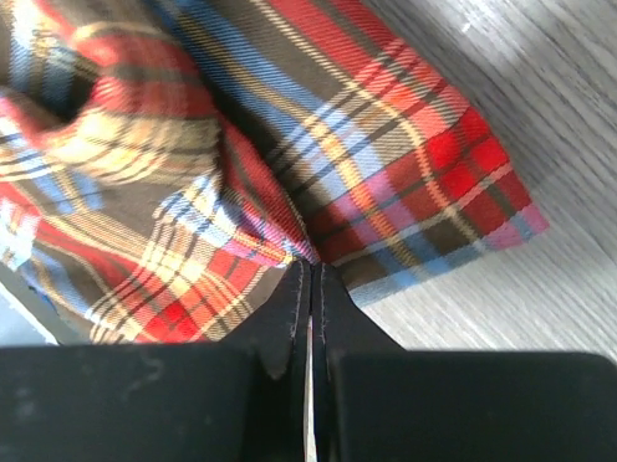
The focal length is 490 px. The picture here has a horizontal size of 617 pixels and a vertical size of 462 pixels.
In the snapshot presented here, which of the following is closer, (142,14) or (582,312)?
(142,14)

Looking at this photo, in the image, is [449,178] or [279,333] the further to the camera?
[449,178]

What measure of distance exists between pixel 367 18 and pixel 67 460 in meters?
0.109

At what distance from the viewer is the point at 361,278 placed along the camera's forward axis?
154mm

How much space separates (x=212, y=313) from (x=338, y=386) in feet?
0.523

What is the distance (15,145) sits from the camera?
6.16 inches

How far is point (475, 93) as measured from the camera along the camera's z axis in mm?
124

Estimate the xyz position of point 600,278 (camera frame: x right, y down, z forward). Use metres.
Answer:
(0.082, 0.013, 0.133)

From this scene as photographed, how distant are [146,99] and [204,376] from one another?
0.295 ft

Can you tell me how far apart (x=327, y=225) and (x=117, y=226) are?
0.083 metres

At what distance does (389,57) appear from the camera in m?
0.114

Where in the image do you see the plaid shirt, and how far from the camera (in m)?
[332,104], 0.125 m

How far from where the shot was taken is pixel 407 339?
0.188 m

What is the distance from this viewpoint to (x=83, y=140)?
4.48 inches

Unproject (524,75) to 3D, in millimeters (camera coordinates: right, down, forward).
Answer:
(53, -38, 116)

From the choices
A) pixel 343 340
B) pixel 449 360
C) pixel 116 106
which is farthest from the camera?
pixel 116 106

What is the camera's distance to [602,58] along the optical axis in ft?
0.345

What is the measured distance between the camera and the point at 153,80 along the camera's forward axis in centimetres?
10.9
